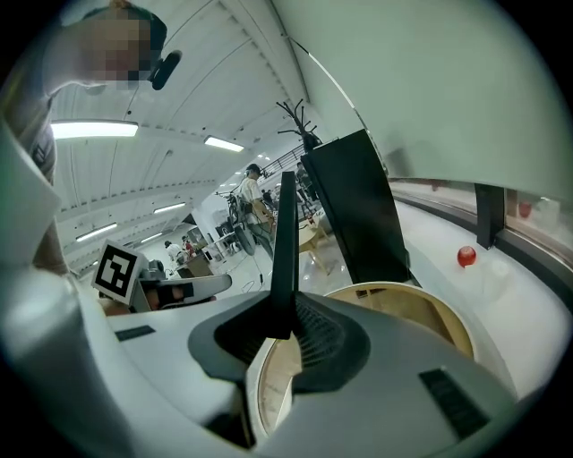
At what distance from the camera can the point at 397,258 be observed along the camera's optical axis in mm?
731

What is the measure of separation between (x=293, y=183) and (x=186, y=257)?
388.5 cm

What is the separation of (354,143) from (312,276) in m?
1.356

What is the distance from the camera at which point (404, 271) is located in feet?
2.440

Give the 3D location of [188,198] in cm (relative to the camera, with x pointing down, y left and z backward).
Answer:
(-103.3, 353.0, -427.2)

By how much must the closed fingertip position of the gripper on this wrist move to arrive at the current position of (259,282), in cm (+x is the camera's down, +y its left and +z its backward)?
(83.1, 40.8, -192.4)

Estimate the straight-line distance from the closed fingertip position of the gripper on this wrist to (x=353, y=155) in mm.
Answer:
773

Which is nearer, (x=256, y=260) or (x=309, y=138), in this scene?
(x=309, y=138)

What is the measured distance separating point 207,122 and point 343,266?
10.471 feet

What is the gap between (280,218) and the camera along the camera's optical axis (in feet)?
0.383

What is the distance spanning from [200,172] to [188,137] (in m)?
1.753

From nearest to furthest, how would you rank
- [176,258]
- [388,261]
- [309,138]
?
[388,261] → [309,138] → [176,258]

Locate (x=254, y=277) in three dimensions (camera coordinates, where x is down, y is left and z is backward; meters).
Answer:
(0.907, 0.541, -2.273)

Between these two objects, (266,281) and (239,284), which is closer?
(266,281)

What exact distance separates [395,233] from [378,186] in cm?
31.3

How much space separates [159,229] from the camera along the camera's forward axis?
3995mm

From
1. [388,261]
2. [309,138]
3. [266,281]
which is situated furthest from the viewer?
[266,281]

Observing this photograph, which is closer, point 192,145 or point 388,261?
point 388,261

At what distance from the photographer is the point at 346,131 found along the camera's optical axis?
1.371 m

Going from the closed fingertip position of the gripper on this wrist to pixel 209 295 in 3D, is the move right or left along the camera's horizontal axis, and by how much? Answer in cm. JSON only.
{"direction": "left", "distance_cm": 10.3}

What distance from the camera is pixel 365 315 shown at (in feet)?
0.198

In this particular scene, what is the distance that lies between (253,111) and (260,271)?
324.2cm

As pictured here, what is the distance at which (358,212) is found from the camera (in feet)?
2.339

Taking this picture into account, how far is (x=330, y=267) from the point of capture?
4.798 feet

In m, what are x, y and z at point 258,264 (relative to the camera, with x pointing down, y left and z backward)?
(0.819, 0.585, -2.831)

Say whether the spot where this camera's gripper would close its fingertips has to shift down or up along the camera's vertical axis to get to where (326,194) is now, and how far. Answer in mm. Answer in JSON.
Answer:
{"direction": "up", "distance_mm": 233}

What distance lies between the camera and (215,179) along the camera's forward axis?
14.870 feet
